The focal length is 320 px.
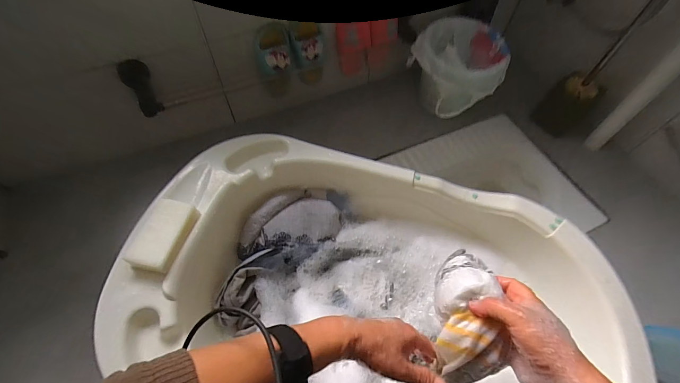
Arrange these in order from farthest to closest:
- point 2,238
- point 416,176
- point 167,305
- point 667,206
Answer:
point 667,206
point 2,238
point 416,176
point 167,305

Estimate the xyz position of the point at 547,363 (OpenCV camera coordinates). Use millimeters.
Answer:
(193, 160, 301)

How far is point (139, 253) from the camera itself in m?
0.528

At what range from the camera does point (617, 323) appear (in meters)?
0.530

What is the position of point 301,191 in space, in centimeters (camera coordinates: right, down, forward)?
(-8.8, 0.1, 72.8)

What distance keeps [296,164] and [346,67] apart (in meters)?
0.430

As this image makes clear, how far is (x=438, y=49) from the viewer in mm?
915

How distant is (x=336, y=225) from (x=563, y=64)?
0.854 metres

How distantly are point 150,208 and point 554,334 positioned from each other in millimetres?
620

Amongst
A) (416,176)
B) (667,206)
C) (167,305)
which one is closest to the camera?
(167,305)

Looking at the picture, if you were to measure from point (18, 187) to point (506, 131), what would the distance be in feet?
4.403

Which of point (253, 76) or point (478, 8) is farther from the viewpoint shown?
point (478, 8)

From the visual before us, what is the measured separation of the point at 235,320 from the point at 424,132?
28.84 inches

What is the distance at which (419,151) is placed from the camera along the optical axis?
0.985 m

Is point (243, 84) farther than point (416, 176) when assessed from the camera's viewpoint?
Yes

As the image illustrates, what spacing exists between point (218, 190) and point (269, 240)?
5.67 inches

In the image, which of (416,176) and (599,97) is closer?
(416,176)

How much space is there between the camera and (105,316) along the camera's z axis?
1.639 feet

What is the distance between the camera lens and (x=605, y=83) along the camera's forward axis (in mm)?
913

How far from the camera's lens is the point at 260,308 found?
2.015 ft

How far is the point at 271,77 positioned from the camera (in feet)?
2.818

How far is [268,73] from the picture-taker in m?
0.842

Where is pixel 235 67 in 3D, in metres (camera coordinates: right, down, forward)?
(-0.276, -0.327, 0.852)
